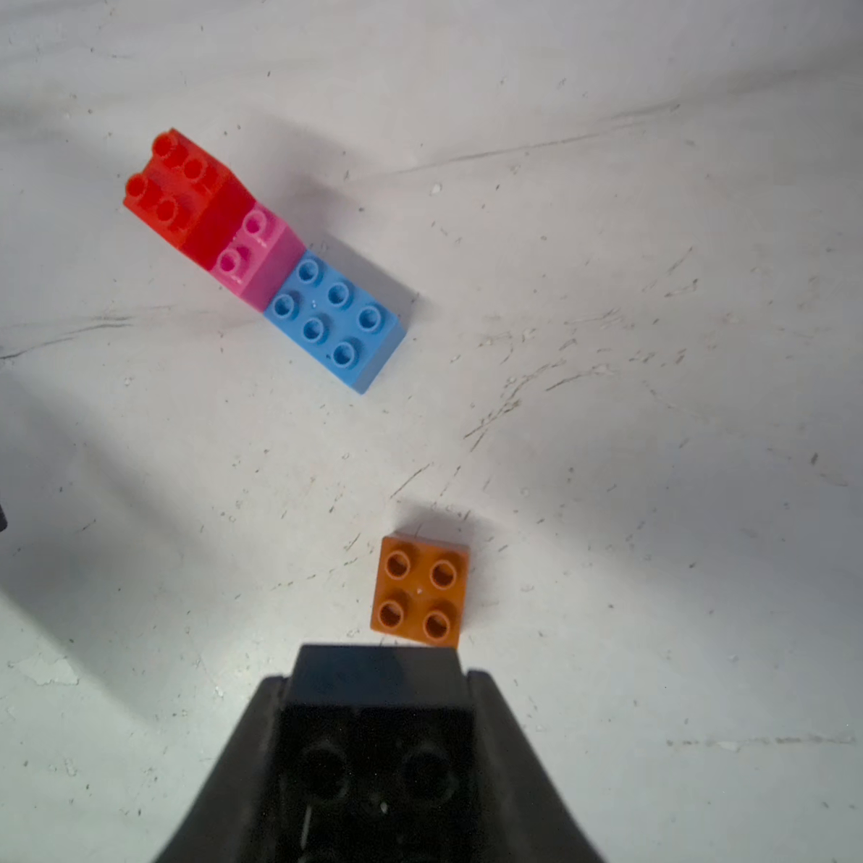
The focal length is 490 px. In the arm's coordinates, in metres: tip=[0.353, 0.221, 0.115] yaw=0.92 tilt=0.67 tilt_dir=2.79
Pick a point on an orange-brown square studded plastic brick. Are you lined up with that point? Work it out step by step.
Orange-brown square studded plastic brick: at (420, 586)
Going straight down, the gripper lands at: (374, 703)
Error right in the image ≈ -0.002 m
Error up in the image ≈ 0.010 m
Image right, in the arm's axes = (cos(yaw), sin(yaw)) = (cos(0.92), sin(0.92)) = (0.606, 0.796)
Image up, in the arm's axes = (-sin(yaw), cos(yaw)) = (-0.796, 0.606)
Move = error right · image right + error up · image up = -0.002 · (0.606, 0.796) + 0.010 · (-0.796, 0.606) = (-0.009, 0.004) m
Target = tip + move = (0.353, 0.221) + (-0.009, 0.004) = (0.344, 0.225) m
Length of the move = √((-0.009)² + 0.004²) = 0.010 m
Lined up (within 0.02 m)? 0.010 < 0.02, so yes
